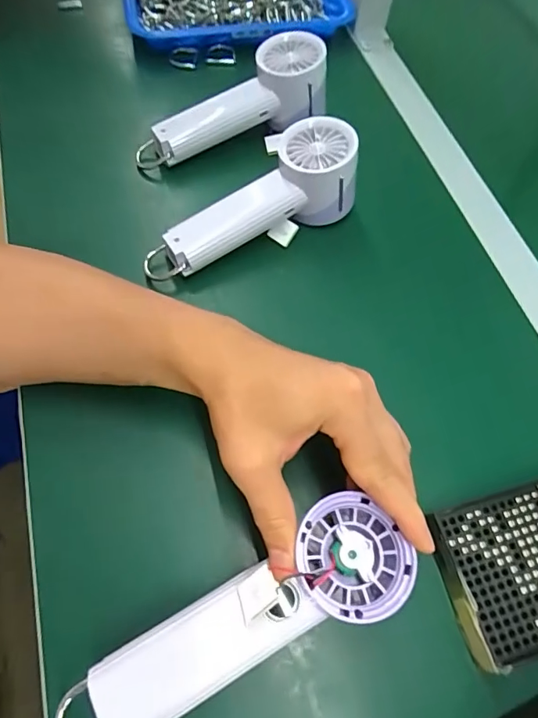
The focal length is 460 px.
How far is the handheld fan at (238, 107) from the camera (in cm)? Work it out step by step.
Edges: (138, 149), (327, 70)
Real size ≈ 19.2 cm
Size in the image = √((327 - 138)² + (149 - 70)²) = 205 px
Distance from the camera = focal length · real size / size in the image = 460 · 19.2 / 205 = 43.1 cm
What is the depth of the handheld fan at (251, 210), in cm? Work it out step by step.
Edges: (145, 257), (358, 160)
Real size ≈ 19.3 cm
Size in the image = √((358 - 145)² + (257 - 160)²) = 234 px
Distance from the camera = focal length · real size / size in the image = 460 · 19.3 / 234 = 37.9 cm
